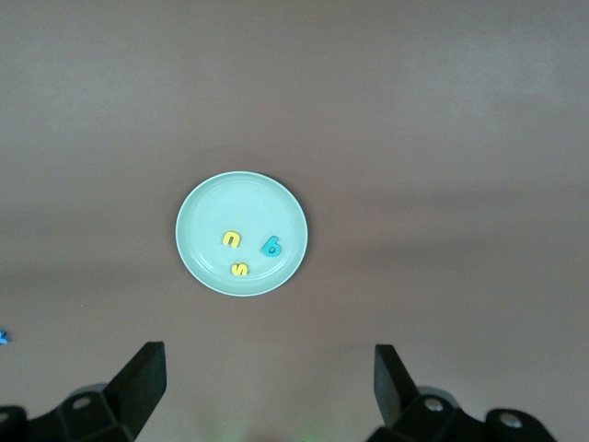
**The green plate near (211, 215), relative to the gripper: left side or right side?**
left

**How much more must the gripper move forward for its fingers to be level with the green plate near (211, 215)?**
15.4 inches

